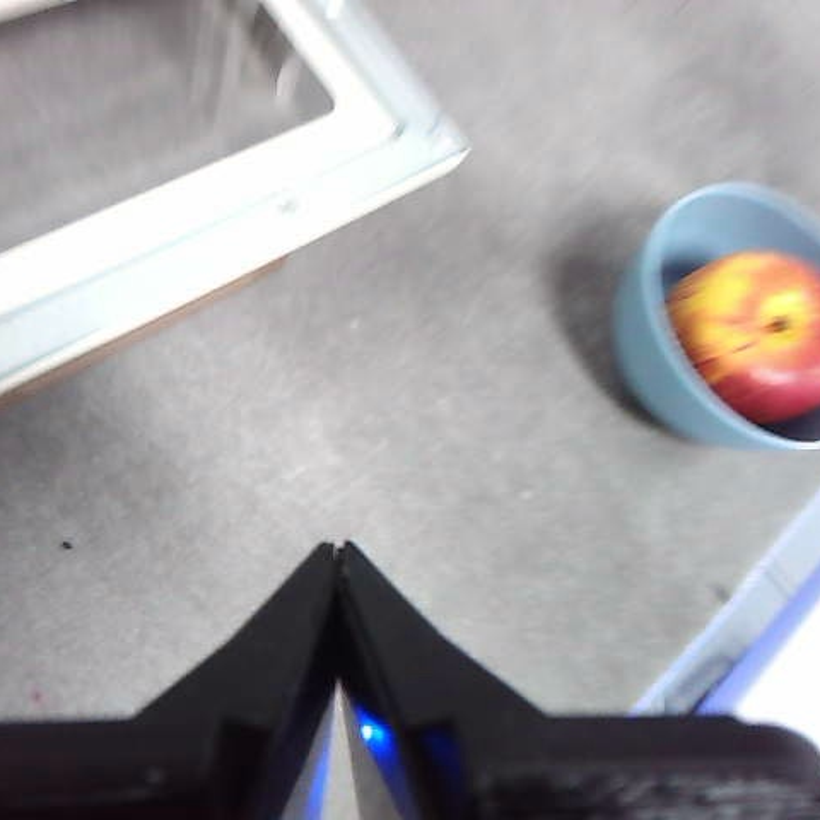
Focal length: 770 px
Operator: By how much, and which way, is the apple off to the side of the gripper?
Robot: Right by 17.6 cm.
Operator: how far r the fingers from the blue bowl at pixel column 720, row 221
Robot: 31.9 cm.
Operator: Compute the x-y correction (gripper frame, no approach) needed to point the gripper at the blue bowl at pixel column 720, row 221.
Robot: Right by 17.7 cm, up by 2.7 cm.
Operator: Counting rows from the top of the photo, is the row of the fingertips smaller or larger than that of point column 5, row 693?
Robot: Smaller.
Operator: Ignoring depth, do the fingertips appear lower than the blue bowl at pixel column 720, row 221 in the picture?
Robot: Yes.
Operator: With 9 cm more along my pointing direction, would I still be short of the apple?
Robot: Yes.
